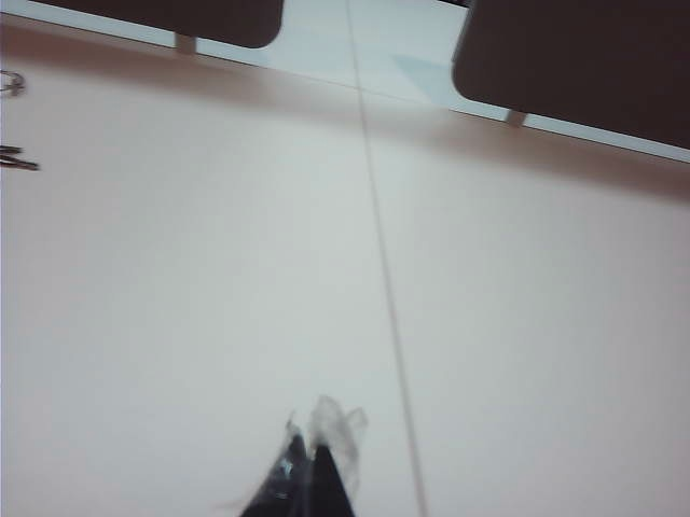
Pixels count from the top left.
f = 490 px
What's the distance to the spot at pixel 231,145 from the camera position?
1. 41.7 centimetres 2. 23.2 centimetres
1
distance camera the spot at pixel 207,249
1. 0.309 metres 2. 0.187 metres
1
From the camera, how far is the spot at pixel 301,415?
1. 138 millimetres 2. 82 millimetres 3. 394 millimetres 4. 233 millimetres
4
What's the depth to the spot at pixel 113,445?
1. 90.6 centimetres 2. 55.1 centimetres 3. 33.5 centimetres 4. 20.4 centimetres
4
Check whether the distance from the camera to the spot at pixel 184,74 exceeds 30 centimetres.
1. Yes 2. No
1
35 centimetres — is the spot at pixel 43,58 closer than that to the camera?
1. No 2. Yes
1
